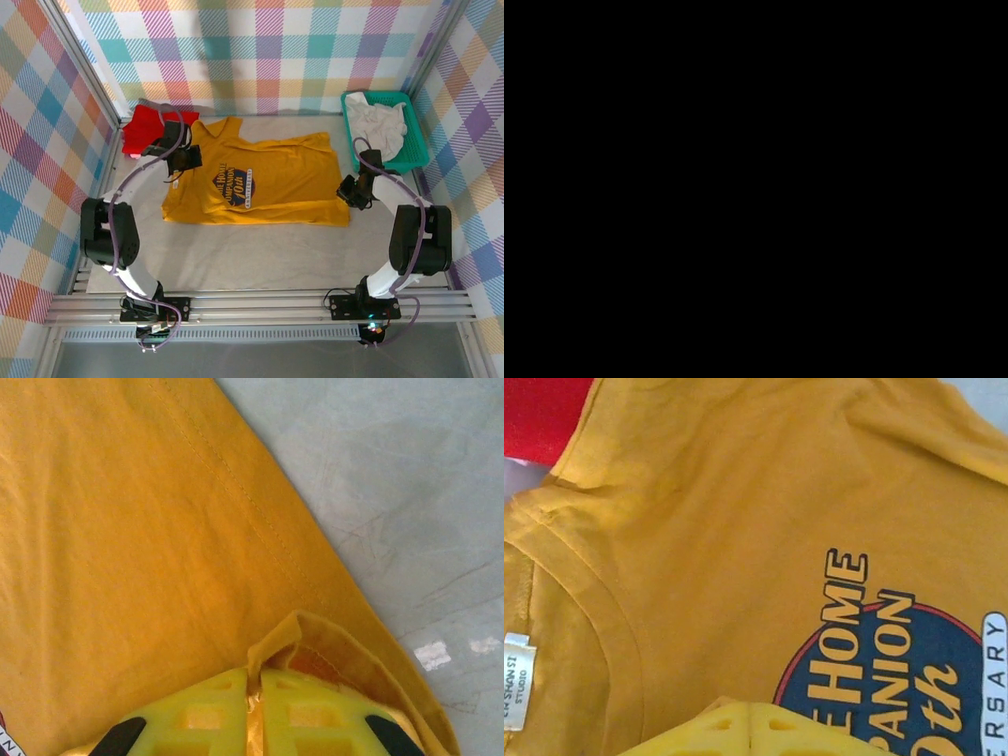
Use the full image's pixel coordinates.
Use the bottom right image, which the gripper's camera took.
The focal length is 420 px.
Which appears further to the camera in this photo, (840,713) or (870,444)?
(870,444)

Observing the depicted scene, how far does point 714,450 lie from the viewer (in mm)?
237

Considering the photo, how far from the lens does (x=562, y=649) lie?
0.203m

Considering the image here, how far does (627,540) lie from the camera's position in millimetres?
218

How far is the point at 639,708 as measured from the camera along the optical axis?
0.205 metres

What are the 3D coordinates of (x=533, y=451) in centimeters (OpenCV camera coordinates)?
(-9.9, -5.2, 18.4)

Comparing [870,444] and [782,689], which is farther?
[870,444]

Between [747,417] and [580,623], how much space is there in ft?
0.483

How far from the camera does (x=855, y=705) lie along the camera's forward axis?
233 mm

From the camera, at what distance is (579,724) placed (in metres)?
0.198

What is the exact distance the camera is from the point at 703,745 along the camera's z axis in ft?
0.237

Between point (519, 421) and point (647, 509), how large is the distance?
0.230ft

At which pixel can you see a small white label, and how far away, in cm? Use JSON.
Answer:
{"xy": [510, 681], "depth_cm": 19.5}

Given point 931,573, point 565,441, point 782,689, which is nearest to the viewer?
point 565,441

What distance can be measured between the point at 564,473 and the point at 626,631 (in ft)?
0.266

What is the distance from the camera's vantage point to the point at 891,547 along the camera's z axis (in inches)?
10.02

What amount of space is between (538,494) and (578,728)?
0.113 m

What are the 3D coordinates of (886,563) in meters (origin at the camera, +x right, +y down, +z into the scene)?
(0.078, -0.002, 0.252)
